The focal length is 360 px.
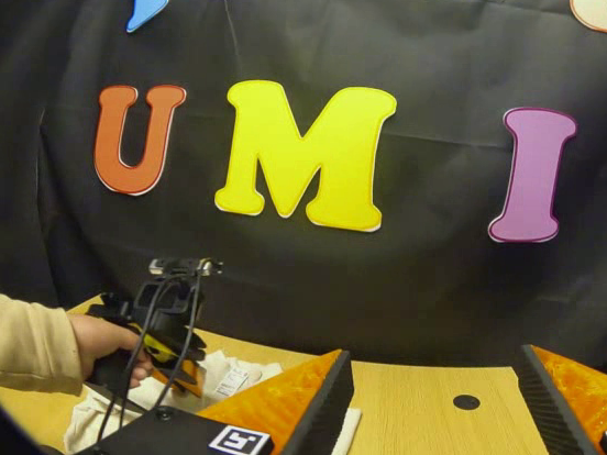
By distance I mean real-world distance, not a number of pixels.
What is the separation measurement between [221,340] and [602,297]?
3.047 feet

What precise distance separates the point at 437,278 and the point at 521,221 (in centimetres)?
22.5

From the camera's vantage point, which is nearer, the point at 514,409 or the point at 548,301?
the point at 514,409

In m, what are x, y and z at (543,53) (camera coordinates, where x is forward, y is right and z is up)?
(0.525, 0.475, 0.426)

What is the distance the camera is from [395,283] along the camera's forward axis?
713mm

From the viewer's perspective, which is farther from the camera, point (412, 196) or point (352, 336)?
point (352, 336)

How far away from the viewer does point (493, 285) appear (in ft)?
2.161

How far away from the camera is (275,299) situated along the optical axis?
0.799m

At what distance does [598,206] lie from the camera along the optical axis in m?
0.547

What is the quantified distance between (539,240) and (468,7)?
616 mm

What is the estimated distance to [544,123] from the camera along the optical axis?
548 millimetres

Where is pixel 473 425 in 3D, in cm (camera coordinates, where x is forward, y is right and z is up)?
(49.8, 26.2, -42.7)

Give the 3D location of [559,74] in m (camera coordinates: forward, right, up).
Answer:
(0.520, 0.506, 0.369)

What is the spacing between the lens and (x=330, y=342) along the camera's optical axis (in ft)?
2.606

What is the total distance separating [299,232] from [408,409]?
461 mm

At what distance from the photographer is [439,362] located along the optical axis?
741mm

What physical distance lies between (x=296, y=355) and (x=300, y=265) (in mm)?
259

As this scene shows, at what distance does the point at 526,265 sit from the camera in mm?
628

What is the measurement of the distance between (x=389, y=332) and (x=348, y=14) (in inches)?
32.04

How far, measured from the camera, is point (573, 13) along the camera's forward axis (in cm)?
47.4

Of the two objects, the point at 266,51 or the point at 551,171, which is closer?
the point at 551,171
